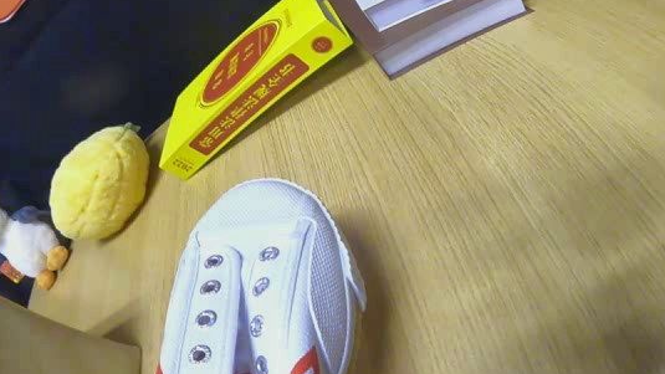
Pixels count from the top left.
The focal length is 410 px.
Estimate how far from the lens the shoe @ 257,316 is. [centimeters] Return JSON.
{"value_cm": 14.8}
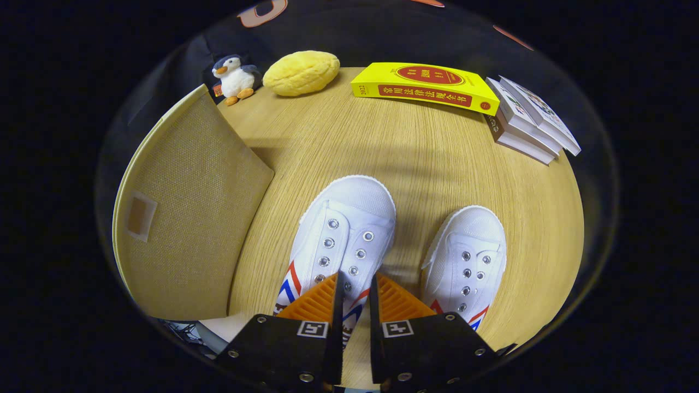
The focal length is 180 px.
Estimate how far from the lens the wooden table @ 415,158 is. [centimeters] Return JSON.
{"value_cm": 21.9}
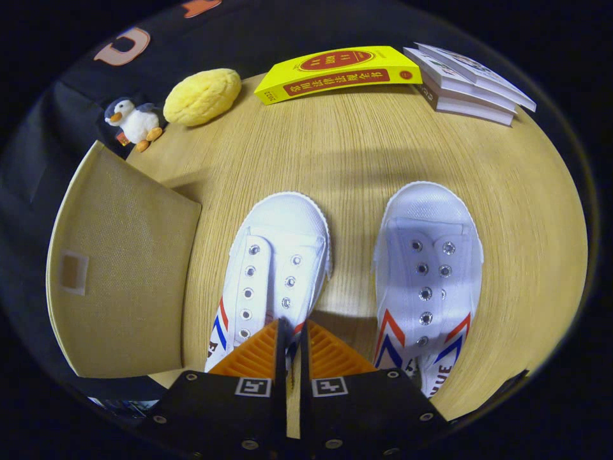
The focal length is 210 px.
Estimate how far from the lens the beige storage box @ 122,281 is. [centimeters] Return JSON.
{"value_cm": 13.0}
